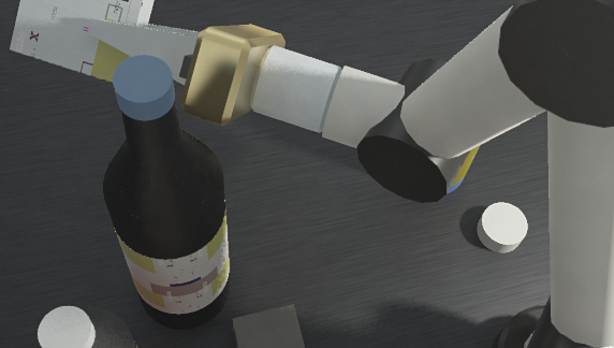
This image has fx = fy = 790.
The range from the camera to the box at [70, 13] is 0.578 m.
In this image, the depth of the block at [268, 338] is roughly 0.625 m.
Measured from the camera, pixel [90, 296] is 0.665 m away.
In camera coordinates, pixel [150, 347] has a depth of 0.648 m.
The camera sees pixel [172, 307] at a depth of 0.609 m.
